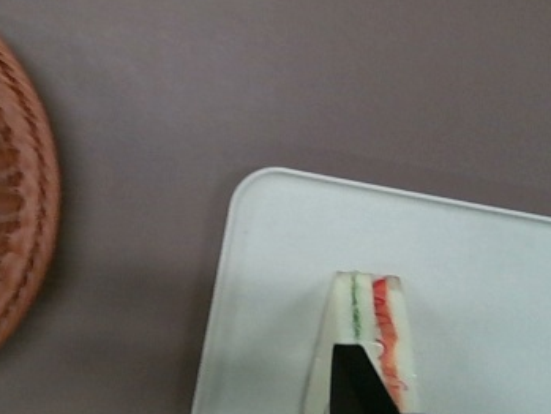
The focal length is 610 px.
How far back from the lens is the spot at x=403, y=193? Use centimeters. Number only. 46.6
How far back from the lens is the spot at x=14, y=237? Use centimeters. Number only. 40.9
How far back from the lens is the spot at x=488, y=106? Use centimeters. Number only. 47.5
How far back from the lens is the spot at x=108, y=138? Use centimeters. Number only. 43.8
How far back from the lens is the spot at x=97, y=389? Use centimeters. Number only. 45.3
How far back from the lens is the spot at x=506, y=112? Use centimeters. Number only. 47.7
